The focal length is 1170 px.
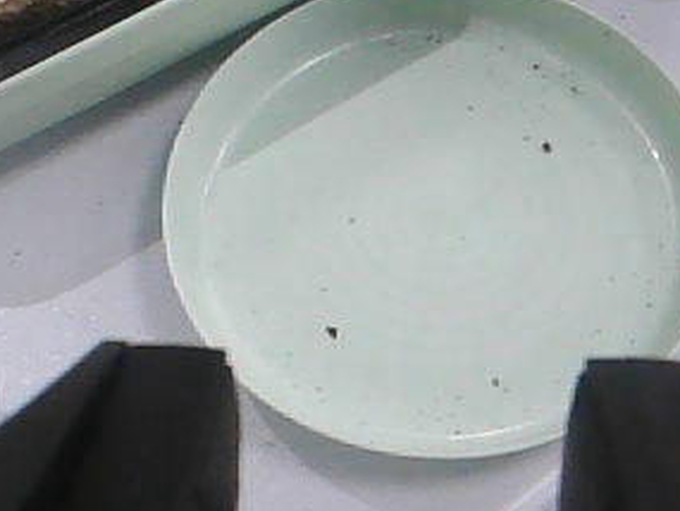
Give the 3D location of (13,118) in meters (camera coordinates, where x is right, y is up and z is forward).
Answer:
(-0.104, 0.044, 0.379)

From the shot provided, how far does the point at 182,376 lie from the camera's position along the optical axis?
112 millimetres

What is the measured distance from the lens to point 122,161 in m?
0.422

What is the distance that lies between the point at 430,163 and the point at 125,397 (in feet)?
1.008

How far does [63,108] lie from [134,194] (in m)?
0.040

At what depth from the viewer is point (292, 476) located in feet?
1.202

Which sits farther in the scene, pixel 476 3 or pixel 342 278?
pixel 476 3

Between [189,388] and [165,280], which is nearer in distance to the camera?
[189,388]

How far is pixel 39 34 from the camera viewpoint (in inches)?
14.81

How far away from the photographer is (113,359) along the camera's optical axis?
0.370 feet

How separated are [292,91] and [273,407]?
0.123 metres

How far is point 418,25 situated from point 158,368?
33.8 centimetres

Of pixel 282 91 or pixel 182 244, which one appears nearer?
pixel 182 244

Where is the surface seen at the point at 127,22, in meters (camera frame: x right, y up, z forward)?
(-0.068, 0.074, 0.374)

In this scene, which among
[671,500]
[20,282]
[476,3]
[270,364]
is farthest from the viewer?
[476,3]

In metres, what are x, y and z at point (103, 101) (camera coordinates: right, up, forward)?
(-0.087, 0.057, 0.434)

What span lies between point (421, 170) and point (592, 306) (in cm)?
7.6

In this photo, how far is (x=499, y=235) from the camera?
0.393 meters

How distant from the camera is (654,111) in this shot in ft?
1.326

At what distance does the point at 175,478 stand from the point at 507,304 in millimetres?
292

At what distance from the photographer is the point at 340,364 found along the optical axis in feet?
1.231

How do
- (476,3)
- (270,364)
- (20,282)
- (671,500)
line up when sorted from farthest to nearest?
(476,3) > (20,282) > (270,364) > (671,500)

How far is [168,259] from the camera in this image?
37.6 cm
